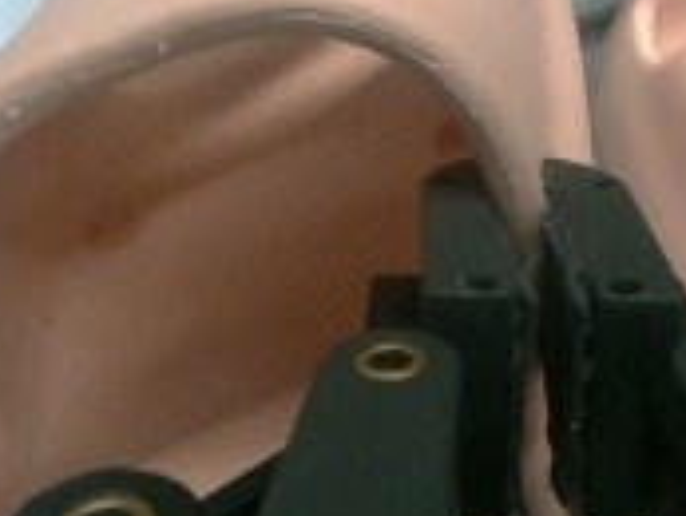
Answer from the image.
Could you check which is nearer to the camera, the spot at pixel <33, 323> or the spot at pixel <477, 252>?
the spot at pixel <477, 252>

Could you check which is nearer to the camera, the spot at pixel <362, 414> or the spot at pixel <283, 1>?
the spot at pixel <362, 414>

How far away does the spot at pixel <386, 335> sit from the point where this was shot?
8.1cm

For this image, determine the depth of the spot at pixel <656, 450>.
7.8cm

